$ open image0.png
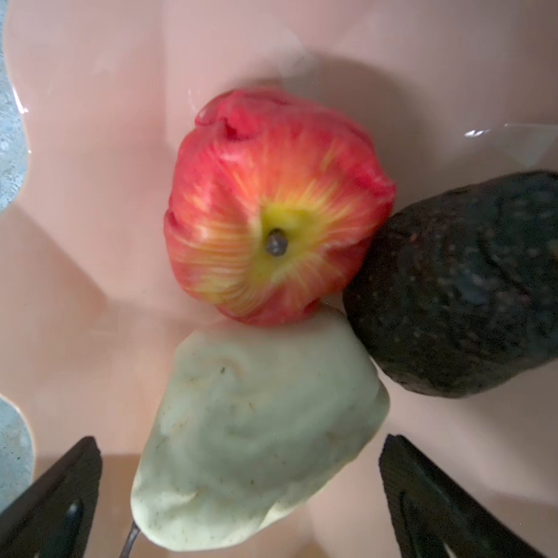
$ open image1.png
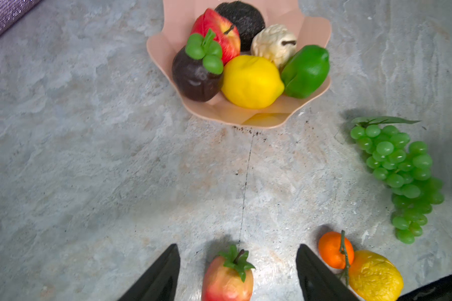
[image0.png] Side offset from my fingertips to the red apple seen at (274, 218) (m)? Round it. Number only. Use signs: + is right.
0.01
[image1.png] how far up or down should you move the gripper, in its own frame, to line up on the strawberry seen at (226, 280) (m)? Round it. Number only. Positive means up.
-0.11
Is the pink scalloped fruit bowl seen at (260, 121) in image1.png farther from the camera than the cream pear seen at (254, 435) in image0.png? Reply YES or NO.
YES
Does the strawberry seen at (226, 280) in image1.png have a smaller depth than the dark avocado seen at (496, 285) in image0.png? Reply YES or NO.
NO
